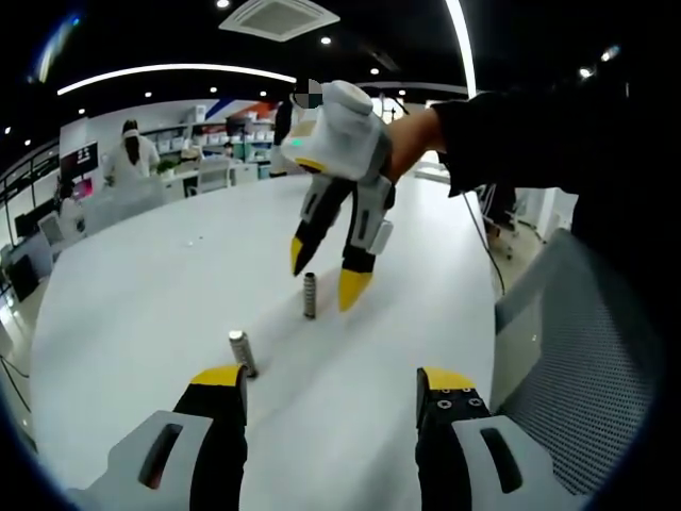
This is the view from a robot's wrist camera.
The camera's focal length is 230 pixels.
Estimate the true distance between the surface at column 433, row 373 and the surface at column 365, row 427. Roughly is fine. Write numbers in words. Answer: Ten centimetres
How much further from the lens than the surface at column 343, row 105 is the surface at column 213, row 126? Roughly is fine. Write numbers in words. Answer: Three hundred fifty-five centimetres
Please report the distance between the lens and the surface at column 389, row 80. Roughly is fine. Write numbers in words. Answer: Three hundred forty-six centimetres
